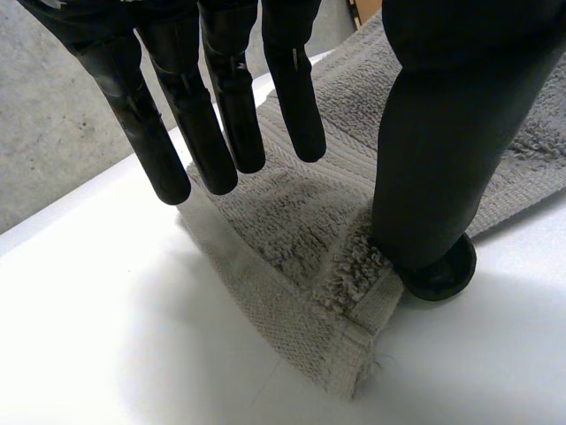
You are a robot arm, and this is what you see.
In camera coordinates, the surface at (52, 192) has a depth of 52.6 centimeters.
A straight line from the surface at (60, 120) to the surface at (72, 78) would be 7.2 centimeters long.
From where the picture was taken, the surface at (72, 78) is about 54.4 centimeters away.
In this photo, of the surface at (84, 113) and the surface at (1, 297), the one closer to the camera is the surface at (1, 297).
